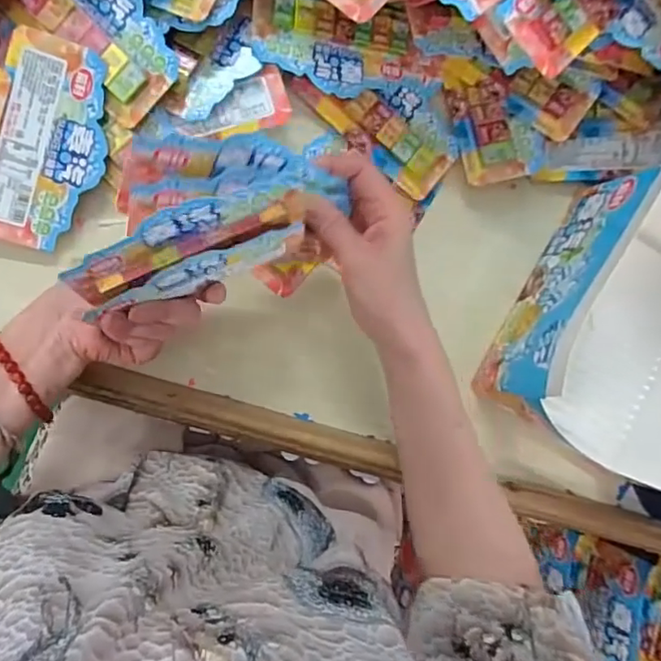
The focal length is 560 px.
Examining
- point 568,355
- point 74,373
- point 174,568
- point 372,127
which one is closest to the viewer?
point 174,568

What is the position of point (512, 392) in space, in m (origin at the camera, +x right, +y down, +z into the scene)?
(0.136, 0.046, 0.459)

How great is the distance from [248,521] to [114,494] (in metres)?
0.097

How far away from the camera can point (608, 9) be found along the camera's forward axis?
0.417m

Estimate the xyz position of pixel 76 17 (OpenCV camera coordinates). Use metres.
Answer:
(-0.179, -0.221, 0.361)

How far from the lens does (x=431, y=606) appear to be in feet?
1.165

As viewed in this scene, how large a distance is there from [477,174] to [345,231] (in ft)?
0.588

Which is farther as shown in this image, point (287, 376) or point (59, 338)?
point (287, 376)

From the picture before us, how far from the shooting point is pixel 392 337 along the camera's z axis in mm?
376

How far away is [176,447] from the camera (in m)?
0.468

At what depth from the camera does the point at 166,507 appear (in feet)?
1.291

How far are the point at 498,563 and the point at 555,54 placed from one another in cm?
33.7

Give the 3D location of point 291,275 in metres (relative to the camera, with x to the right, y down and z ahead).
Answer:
(-0.035, -0.046, 0.455)

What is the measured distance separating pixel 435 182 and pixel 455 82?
86 millimetres

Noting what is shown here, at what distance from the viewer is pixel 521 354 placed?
1.517 ft

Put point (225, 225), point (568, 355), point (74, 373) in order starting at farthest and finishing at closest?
point (568, 355) → point (74, 373) → point (225, 225)

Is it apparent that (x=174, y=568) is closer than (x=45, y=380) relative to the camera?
Yes

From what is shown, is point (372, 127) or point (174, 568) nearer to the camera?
point (174, 568)

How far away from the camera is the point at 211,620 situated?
0.827ft

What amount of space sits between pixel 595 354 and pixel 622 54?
251mm

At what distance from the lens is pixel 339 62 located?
44.3cm

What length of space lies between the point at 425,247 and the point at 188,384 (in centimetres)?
24.5

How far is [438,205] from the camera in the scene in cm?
51.1
